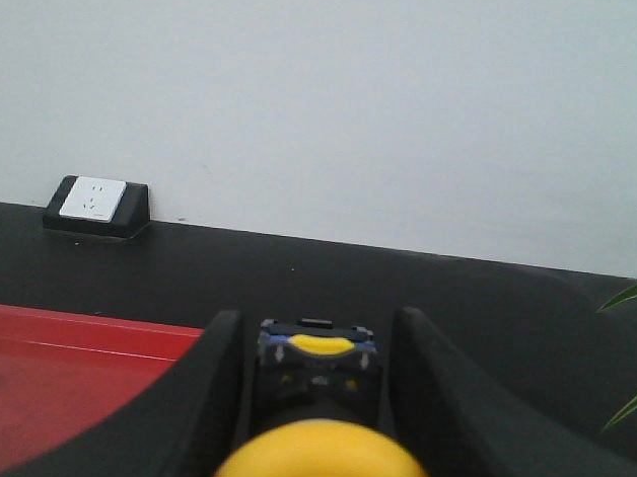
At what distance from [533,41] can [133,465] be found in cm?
82.0

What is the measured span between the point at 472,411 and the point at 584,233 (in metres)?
0.90

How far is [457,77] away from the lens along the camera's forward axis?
2.520 feet

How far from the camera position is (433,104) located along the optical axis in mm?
789

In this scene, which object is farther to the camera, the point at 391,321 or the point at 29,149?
the point at 29,149

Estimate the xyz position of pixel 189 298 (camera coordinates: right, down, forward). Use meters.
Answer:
(-0.175, 0.081, 0.685)

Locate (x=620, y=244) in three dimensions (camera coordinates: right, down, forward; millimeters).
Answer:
(515, 10, 868)

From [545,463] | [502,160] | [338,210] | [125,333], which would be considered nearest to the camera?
[545,463]

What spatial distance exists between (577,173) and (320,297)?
0.47 m

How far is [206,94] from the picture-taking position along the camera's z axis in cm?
81.5

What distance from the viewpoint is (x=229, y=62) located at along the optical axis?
78.7 cm

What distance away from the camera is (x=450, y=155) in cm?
82.3

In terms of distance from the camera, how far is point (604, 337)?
69.7cm

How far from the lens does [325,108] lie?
31.77 inches

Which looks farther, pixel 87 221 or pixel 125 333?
pixel 87 221

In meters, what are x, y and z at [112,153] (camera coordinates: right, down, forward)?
(-0.359, -0.149, 0.876)

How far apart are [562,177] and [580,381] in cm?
35.9

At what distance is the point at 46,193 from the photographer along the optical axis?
0.92m

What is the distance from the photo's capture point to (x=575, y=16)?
28.27 inches

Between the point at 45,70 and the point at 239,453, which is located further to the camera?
the point at 45,70

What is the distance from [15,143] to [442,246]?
774mm

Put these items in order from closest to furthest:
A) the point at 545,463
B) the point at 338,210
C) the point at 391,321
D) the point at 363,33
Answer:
the point at 545,463 → the point at 391,321 → the point at 363,33 → the point at 338,210

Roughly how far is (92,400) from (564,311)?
2.085 feet
